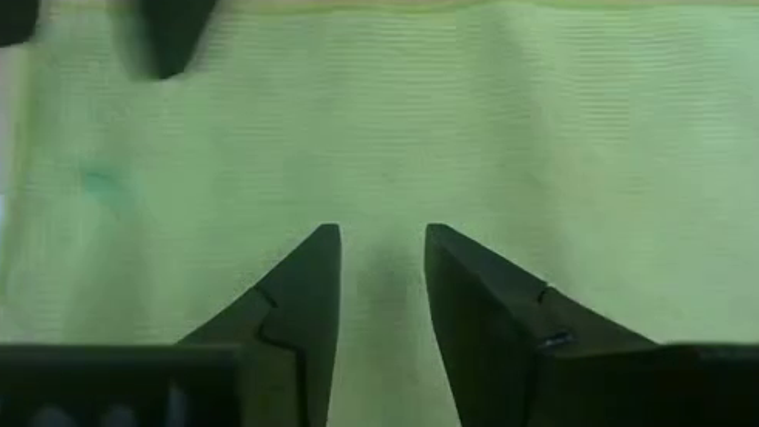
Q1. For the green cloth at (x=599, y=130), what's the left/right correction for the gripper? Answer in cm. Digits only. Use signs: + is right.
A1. 7

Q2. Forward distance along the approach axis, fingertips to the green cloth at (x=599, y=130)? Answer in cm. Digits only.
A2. 4

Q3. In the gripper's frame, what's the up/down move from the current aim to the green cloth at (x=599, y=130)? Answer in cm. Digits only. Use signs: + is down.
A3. -1

